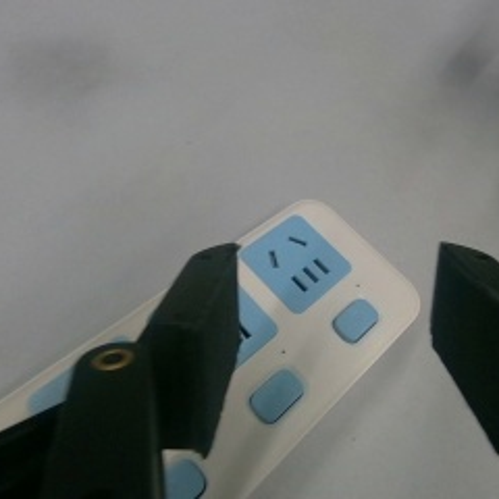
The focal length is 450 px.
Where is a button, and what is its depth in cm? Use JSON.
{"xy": [277, 396], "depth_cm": 15.3}
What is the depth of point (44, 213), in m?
0.202
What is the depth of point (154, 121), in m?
0.243
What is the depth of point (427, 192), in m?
0.257
